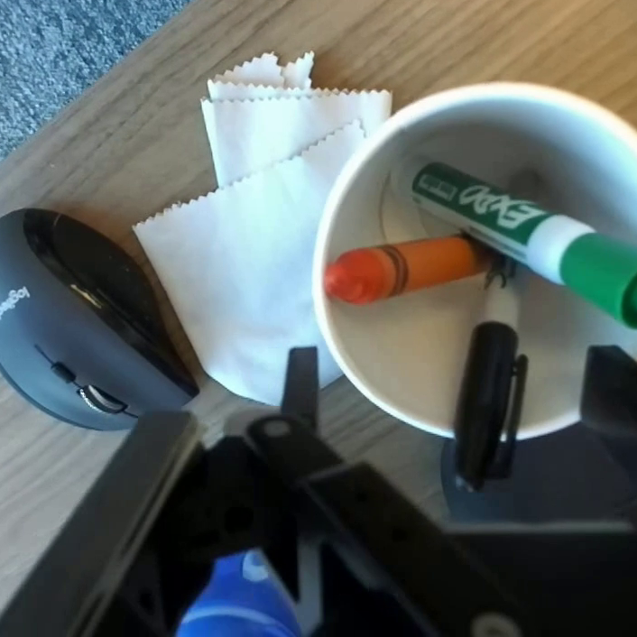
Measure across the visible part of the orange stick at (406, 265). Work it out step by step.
Real size ≈ 1.4 cm
Edge pixels: (402, 242), (412, 291)
Size in the image = √((412 - 402)² + (291 - 242)²) = 50 px
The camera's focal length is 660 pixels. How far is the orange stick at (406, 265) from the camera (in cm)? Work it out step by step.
Distance from the camera = focal length × real size / size in the image = 660 × 1.4 / 50 = 18.5 cm
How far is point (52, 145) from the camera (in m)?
0.274
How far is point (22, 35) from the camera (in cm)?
99.1
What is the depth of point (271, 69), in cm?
25.5
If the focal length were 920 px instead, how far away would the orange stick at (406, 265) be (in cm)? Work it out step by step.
Distance from the camera = focal length × real size / size in the image = 920 × 1.4 / 50 = 25.8 cm
